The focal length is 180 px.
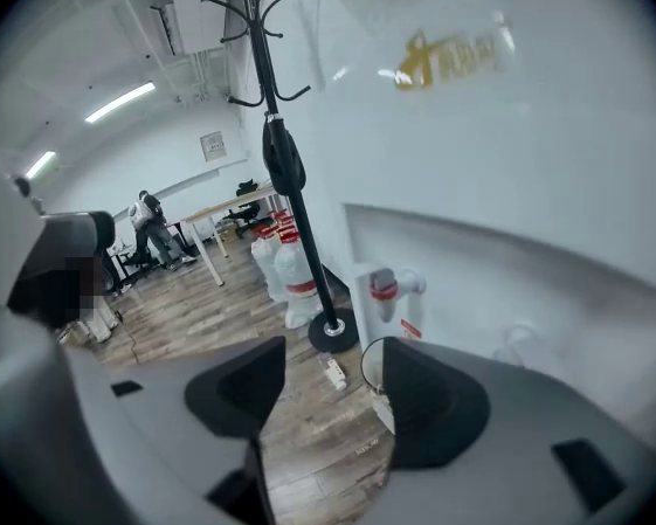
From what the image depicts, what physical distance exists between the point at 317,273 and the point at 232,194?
3.903 meters

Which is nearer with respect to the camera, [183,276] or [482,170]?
[482,170]

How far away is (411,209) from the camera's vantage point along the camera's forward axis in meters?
0.109

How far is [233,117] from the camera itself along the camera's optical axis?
2.835 m

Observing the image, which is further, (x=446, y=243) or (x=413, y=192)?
(x=446, y=243)

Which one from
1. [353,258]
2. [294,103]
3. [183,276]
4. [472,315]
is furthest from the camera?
[183,276]

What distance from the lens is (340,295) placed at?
1.203 meters

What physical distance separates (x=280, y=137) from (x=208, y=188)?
3909 mm

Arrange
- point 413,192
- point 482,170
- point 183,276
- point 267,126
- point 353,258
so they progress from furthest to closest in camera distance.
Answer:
point 183,276 → point 267,126 → point 353,258 → point 413,192 → point 482,170

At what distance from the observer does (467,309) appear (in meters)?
0.131

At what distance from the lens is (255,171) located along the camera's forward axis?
318.7 centimetres

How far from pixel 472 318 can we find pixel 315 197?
1.031m

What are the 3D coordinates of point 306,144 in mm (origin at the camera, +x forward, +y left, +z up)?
(831, 116, 638)

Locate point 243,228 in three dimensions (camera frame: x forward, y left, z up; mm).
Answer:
(3461, 1778, 698)

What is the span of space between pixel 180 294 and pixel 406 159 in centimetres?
254.7

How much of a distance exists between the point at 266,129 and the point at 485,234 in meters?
0.687

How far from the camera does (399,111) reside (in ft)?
0.256

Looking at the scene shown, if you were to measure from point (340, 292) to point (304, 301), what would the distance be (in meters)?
0.287

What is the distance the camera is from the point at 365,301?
0.849ft

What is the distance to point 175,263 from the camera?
9.270 feet

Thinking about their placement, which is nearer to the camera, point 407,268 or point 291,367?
point 407,268

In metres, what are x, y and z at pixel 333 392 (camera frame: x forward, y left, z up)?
(0.676, -0.024, -0.563)

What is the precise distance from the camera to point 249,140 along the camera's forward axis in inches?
100.94
